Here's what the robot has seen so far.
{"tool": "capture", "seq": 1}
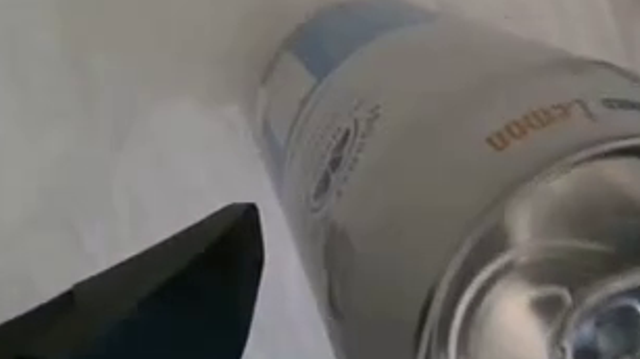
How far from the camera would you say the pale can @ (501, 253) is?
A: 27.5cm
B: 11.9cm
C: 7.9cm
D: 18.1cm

C

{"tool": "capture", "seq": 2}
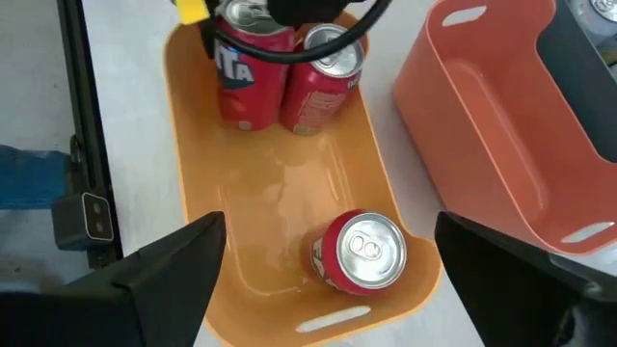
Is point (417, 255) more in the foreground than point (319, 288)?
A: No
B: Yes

B

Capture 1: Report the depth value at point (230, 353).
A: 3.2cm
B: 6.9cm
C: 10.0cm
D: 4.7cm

C

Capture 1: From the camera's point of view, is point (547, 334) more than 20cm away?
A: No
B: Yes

A

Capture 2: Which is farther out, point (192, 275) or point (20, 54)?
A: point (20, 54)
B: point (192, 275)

A

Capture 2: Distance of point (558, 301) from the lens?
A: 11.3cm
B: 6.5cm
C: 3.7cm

B

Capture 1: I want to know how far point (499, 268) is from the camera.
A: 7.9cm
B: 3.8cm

A

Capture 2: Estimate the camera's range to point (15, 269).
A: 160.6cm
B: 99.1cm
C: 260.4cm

B

